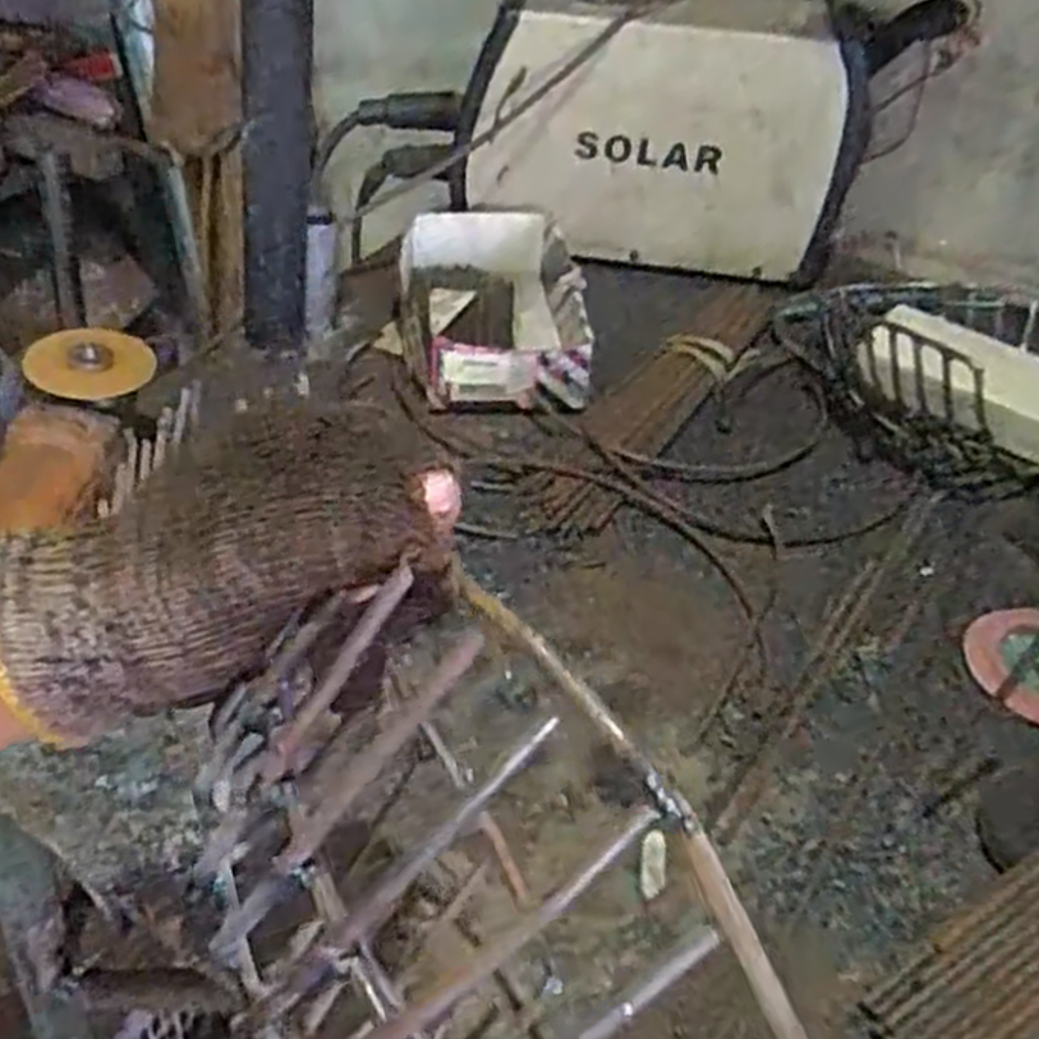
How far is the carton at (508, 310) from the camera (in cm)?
91.7
